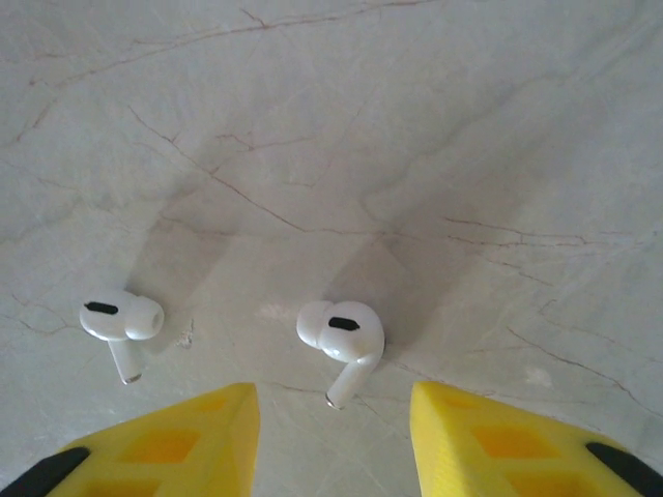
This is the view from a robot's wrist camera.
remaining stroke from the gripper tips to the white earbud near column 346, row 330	0.017 meters
